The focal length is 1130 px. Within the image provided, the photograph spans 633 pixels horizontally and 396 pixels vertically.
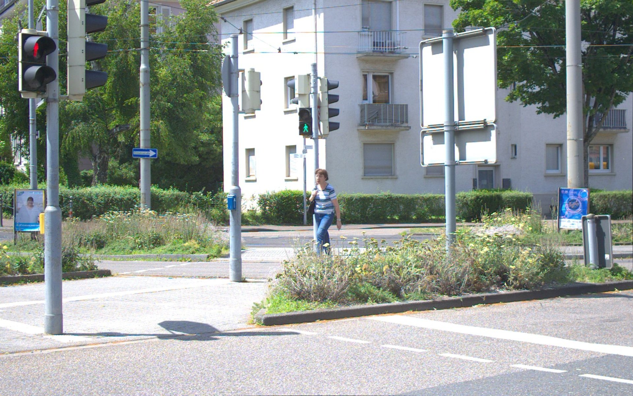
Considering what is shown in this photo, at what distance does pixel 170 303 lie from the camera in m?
13.4

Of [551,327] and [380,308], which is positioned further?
[380,308]

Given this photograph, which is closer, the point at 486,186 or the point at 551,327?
the point at 551,327

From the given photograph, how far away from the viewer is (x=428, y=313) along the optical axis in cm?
1281

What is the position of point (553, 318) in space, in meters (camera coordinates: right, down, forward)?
(2.66, 1.37, 12.57)

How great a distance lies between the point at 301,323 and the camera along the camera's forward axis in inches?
457

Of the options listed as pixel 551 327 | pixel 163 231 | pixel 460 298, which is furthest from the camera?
pixel 163 231

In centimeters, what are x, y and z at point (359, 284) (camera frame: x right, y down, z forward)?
(52, 103, 1291)

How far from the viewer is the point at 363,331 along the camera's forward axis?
1115cm

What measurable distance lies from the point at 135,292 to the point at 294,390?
268 inches

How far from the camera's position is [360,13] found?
45.6 metres

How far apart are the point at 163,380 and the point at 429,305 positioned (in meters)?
5.10

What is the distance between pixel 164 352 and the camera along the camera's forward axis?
32.0 feet

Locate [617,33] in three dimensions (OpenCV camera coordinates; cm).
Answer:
(990, -521, 3687)

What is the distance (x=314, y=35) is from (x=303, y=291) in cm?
3473

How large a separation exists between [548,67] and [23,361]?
95.2 feet

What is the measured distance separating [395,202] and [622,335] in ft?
101

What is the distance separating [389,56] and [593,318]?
3402 centimetres

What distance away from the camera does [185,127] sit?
39.8 meters

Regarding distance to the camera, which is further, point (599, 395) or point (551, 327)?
point (551, 327)

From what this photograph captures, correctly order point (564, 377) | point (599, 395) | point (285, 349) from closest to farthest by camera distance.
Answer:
point (599, 395) → point (564, 377) → point (285, 349)

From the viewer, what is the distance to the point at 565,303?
13.8 metres

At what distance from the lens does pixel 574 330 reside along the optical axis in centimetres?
1142
